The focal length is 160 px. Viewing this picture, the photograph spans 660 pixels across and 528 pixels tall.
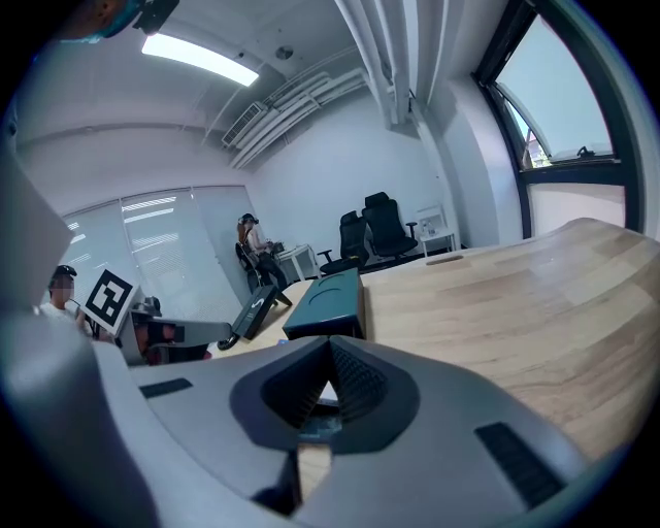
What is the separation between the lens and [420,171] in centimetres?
183.2

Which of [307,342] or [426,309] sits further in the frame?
[426,309]

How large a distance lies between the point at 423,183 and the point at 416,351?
2.38m

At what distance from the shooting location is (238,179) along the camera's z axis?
273.1 cm

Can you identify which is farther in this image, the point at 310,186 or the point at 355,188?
the point at 310,186

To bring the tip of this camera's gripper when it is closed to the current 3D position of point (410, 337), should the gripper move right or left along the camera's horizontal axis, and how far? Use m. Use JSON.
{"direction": "right", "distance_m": 0.145}

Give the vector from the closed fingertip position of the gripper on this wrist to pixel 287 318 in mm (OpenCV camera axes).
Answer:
(-130, 130, 363)

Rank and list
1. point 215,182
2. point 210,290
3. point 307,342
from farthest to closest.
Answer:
point 215,182 → point 210,290 → point 307,342

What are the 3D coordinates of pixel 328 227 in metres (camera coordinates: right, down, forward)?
(-0.032, -0.569, 2.637)

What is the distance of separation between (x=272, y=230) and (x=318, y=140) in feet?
6.27

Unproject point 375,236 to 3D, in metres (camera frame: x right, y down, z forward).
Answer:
(0.651, -0.341, 2.162)

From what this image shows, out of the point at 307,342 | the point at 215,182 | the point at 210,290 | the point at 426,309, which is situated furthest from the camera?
the point at 215,182

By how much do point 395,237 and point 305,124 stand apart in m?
2.46

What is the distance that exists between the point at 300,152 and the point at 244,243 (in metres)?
1.84

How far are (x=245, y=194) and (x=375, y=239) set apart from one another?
2.73 m

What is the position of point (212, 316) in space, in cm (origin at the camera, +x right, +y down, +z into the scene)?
(-176.3, 83.7, 194.7)

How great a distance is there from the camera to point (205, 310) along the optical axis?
187.4 centimetres

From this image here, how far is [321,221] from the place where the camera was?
2.65 metres

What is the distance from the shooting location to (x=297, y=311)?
328 mm

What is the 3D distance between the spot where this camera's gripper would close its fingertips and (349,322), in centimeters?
15.9

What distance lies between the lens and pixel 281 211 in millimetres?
2896

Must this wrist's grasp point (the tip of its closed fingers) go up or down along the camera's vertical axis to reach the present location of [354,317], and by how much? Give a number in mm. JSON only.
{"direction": "down", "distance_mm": 41}

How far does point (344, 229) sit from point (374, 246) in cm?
53.3

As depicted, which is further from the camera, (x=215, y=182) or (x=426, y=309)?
(x=215, y=182)

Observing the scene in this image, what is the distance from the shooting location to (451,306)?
0.25 metres

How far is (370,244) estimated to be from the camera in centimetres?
204.1

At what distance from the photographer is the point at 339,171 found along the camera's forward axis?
7.431ft
